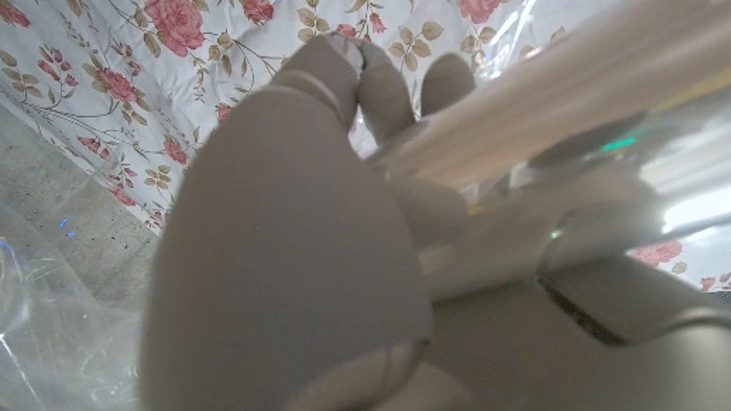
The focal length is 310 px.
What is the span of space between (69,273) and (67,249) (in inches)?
2.05

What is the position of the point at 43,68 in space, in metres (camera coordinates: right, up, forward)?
(-0.535, 0.208, 0.547)

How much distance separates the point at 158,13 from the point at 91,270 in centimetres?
64.4

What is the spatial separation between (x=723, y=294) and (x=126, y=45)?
96.5 centimetres

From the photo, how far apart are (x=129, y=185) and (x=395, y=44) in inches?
24.66

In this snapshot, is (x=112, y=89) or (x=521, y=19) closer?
(x=521, y=19)

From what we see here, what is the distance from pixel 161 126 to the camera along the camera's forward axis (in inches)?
22.80

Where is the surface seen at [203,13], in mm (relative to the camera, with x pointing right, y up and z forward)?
(-214, 234, 432)

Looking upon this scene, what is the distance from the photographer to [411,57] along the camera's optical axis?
39.6cm

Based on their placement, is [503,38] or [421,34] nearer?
[503,38]

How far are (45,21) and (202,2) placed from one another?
0.282 m

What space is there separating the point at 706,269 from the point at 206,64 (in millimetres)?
781

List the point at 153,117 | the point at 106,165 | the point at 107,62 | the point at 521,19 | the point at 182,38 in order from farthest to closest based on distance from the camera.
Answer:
1. the point at 106,165
2. the point at 153,117
3. the point at 107,62
4. the point at 182,38
5. the point at 521,19

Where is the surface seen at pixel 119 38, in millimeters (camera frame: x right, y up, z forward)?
(-362, 225, 482)

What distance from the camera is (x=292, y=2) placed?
1.306ft

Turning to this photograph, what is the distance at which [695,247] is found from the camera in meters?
0.429

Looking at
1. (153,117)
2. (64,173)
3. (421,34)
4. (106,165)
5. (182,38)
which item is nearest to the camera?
(421,34)

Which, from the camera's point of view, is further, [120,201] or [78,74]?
[120,201]

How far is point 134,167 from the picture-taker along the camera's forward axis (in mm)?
662

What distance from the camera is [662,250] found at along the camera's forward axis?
447 mm

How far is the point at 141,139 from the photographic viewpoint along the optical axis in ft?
2.011

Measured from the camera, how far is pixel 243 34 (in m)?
0.438

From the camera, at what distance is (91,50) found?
511 millimetres
